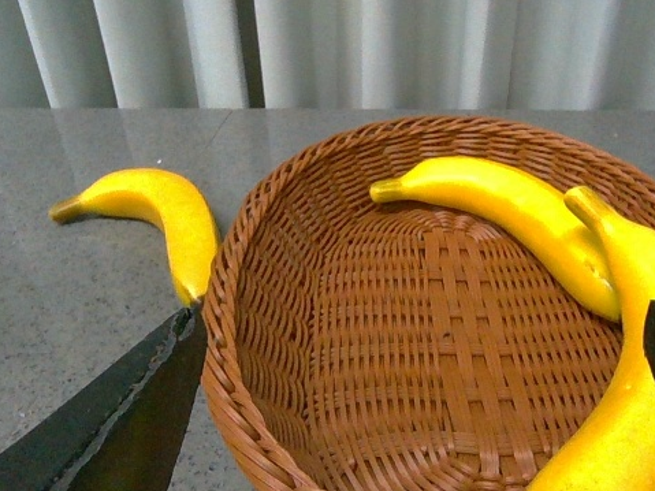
Hey, is the banana at 157,209 within 0.5 m of your fingertips right now?
Yes
